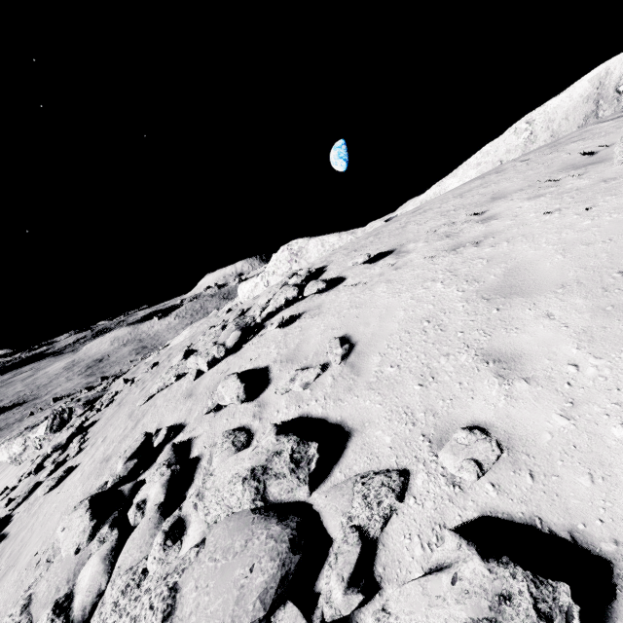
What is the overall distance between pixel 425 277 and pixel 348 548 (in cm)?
451

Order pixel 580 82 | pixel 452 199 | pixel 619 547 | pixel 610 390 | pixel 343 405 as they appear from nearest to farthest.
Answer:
pixel 619 547 < pixel 610 390 < pixel 343 405 < pixel 452 199 < pixel 580 82

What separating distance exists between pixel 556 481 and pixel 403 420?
1.54m

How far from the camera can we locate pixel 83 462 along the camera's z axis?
10.1 metres

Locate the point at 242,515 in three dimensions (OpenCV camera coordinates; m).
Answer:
(-0.83, 2.45, 3.75)

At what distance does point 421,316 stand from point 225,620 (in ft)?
14.2

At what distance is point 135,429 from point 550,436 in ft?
34.0

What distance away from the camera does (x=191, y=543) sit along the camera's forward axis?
3.84 meters

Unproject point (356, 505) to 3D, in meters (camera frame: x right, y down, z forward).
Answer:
(0.47, 2.00, 3.21)

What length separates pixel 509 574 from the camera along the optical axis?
6.79 feet

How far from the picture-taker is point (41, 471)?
534 inches

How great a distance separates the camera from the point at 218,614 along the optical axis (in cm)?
293

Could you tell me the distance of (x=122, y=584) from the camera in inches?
159

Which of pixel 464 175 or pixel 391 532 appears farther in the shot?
pixel 464 175

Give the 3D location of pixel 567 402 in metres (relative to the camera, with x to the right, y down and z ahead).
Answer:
(2.36, 0.84, 2.87)

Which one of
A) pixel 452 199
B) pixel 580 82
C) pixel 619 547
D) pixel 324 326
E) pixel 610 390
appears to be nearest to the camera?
pixel 619 547

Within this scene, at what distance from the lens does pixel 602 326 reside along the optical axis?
3.18 m

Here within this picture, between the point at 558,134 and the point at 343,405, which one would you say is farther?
the point at 558,134

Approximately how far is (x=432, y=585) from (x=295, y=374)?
12.5 ft

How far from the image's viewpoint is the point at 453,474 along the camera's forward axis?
300 cm

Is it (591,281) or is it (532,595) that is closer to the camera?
(532,595)

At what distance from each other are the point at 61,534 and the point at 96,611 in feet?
7.75

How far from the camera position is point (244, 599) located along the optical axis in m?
2.93
